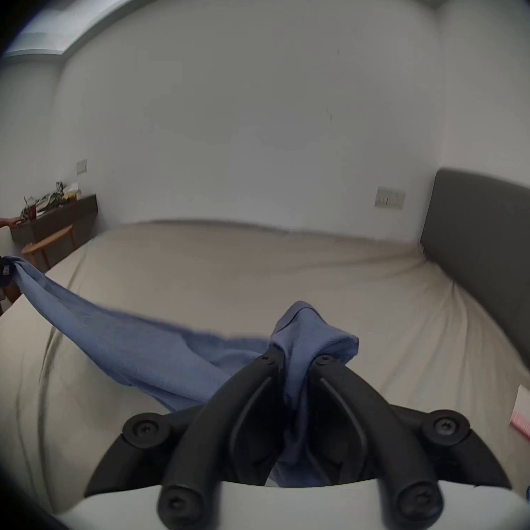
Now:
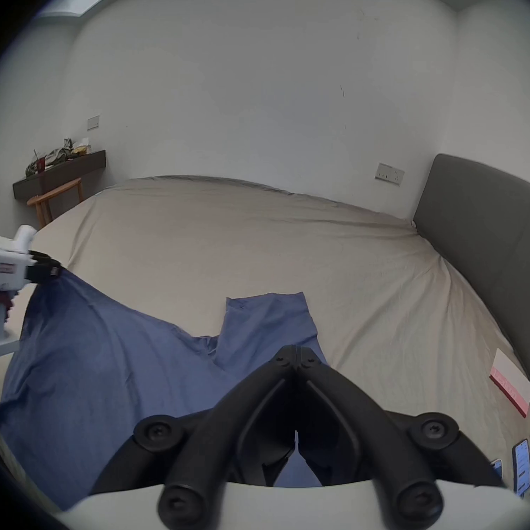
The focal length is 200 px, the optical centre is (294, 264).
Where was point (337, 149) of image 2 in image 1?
[331, 178]
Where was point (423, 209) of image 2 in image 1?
[429, 231]
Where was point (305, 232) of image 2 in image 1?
[301, 285]
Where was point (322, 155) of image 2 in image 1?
[316, 186]
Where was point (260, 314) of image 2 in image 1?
hidden
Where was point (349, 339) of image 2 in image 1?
hidden
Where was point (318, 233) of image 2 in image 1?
[316, 283]
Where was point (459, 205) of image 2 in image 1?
[469, 225]
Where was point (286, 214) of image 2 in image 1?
[280, 261]
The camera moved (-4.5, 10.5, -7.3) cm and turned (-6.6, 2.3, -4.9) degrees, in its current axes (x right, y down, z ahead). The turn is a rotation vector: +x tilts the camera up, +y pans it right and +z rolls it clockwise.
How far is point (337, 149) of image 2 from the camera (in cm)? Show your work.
Same point in image 1: (331, 178)
Lens distortion: too large to triangulate
Estimated depth ≈ 99.2 cm
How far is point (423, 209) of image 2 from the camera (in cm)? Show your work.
Same point in image 1: (429, 231)
Lens distortion: too large to triangulate
Estimated depth ≈ 104.0 cm
